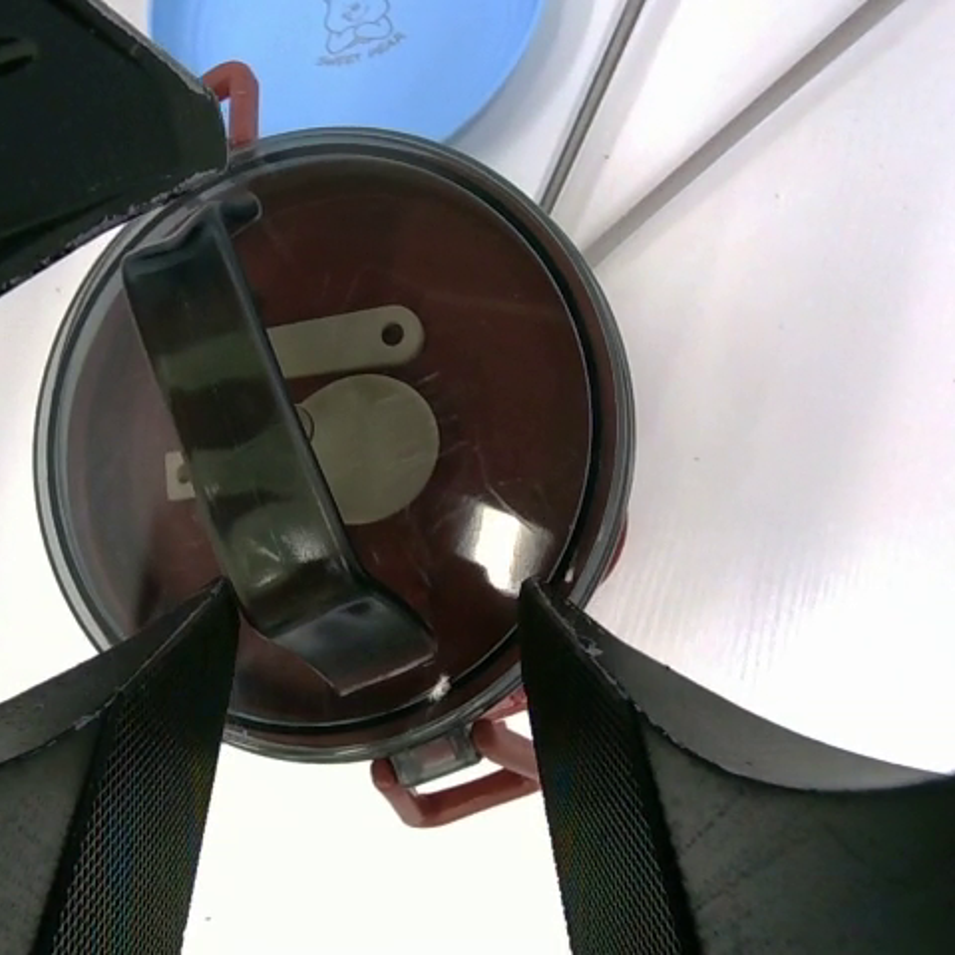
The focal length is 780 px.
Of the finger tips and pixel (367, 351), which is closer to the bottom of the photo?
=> The finger tips are nearer the bottom of the photo than pixel (367, 351).
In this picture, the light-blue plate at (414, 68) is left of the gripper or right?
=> Right for the light-blue plate at (414, 68).
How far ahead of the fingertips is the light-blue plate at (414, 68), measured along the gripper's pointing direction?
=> About 30.7 cm, forward only.
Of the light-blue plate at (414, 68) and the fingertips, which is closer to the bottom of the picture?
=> The fingertips are nearer the bottom of the picture than the light-blue plate at (414, 68).
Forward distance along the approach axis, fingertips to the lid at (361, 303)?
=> 6.8 cm in the pointing direction.
